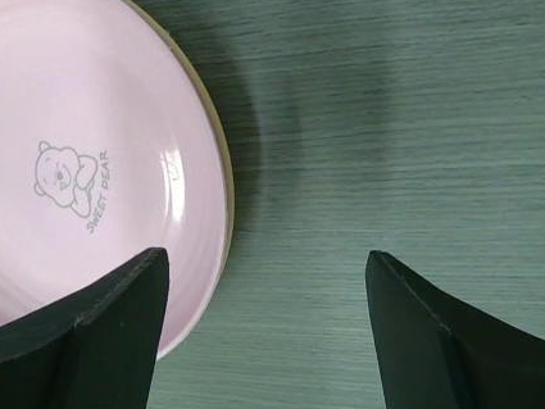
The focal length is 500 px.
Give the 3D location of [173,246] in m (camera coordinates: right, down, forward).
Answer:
(-0.048, 0.021, 0.247)

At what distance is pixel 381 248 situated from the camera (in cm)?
23.3

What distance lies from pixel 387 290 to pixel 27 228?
0.22m

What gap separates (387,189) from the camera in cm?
22.4

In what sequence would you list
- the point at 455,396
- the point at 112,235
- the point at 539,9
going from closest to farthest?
the point at 455,396 → the point at 539,9 → the point at 112,235

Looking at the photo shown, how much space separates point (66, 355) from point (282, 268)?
17.6 centimetres

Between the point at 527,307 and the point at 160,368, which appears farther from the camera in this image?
the point at 160,368

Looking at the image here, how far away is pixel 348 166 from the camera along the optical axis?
0.741 ft

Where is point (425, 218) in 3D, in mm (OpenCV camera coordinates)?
(68, 6, 224)

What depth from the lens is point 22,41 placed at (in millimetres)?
235

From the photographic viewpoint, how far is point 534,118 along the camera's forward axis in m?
0.20

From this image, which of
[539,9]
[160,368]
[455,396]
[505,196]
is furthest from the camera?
[160,368]

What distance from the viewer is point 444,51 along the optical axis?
20.2cm

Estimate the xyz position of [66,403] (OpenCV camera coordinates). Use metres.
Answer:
(-0.032, 0.031, 0.077)

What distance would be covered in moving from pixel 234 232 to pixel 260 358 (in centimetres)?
7.1

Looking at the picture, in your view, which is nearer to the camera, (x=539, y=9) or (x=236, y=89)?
(x=539, y=9)

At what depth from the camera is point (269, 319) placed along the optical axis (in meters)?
0.26

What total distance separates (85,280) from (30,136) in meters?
0.08

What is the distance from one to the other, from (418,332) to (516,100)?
0.14 meters

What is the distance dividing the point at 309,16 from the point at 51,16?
0.12 meters

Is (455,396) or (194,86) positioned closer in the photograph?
(455,396)

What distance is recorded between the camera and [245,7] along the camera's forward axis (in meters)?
0.22

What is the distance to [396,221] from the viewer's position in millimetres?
227
